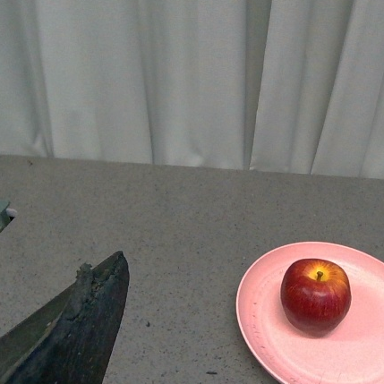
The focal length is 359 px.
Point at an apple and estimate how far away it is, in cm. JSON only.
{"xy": [315, 294], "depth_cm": 37.2}
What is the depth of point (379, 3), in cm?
55.4
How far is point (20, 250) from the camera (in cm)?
50.0
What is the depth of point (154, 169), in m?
0.711
